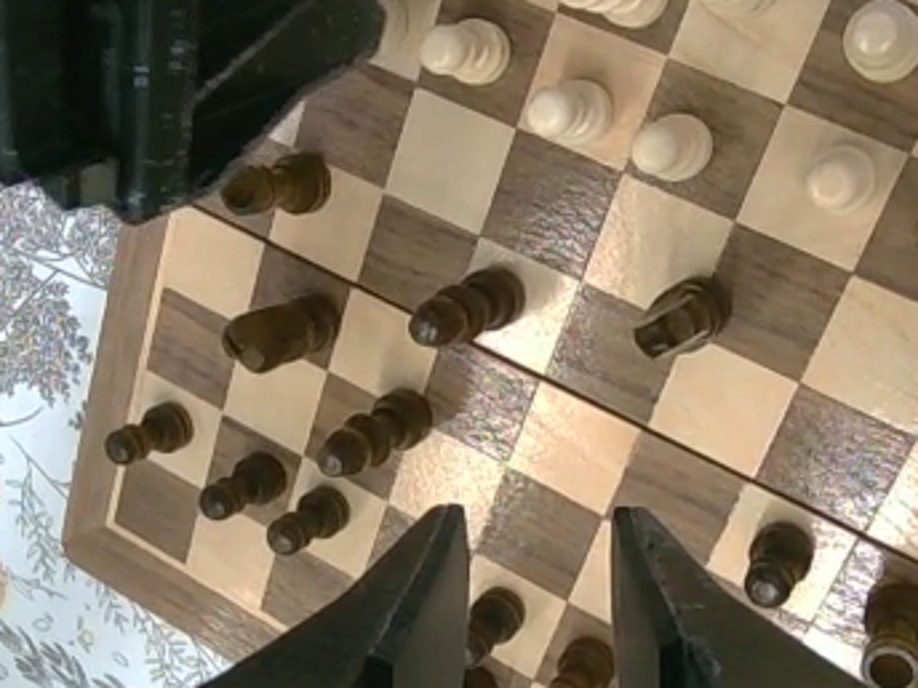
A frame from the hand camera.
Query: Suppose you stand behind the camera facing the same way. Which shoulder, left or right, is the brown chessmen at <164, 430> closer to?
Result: Left
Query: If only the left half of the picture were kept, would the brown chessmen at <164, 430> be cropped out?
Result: No
